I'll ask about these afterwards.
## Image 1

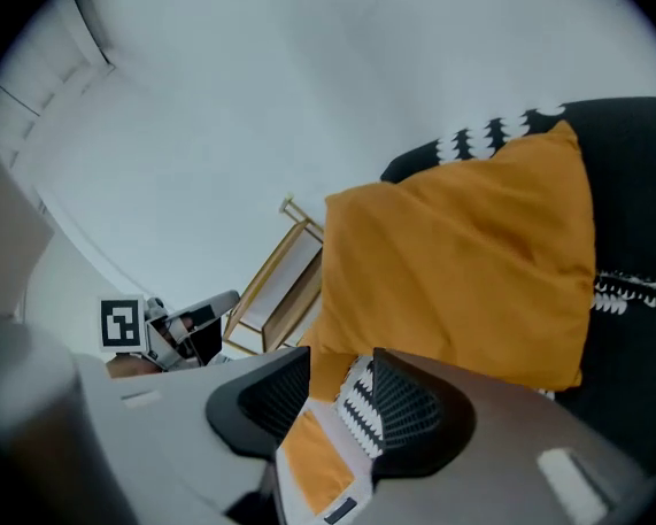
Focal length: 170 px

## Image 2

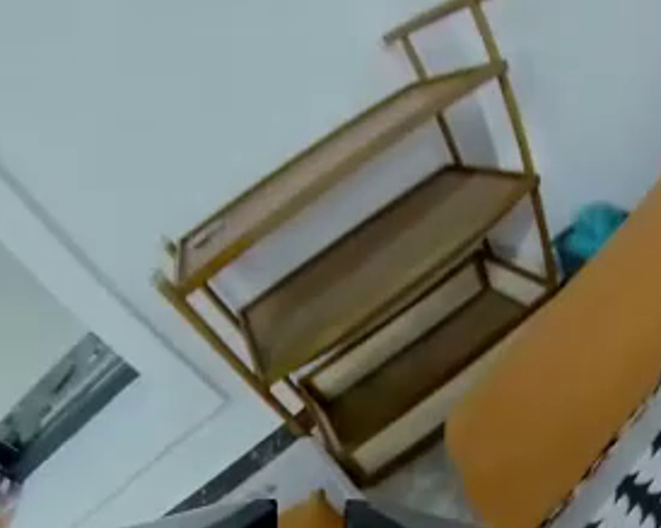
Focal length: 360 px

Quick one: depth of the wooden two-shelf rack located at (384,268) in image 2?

From where the picture was taken, the wooden two-shelf rack located at (384,268) in image 2 is about 717 mm away.

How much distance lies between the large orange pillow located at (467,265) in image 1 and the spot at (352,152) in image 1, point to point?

The vector from the large orange pillow located at (467,265) in image 1 to the spot at (352,152) in image 1 has a length of 473 mm.

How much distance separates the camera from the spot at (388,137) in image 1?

The spot at (388,137) in image 1 has a depth from the camera of 364 mm.

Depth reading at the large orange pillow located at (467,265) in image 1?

The scene depth at the large orange pillow located at (467,265) in image 1 is 179 mm.

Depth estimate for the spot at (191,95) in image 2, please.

The estimated depth of the spot at (191,95) in image 2 from the camera is 695 mm.

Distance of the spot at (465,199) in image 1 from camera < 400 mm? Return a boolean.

true

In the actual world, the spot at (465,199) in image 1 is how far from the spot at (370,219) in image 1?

A string stretched from the spot at (465,199) in image 1 to the spot at (370,219) in image 1 would measure 160 mm.

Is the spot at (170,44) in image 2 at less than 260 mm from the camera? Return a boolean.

false

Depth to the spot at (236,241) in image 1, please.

Along the camera's viewing axis, the spot at (236,241) in image 1 is 916 mm out.

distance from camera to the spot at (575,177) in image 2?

The photo places the spot at (575,177) in image 2 at a depth of 789 mm.

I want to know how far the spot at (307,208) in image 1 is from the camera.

Along the camera's viewing axis, the spot at (307,208) in image 1 is 959 mm out.

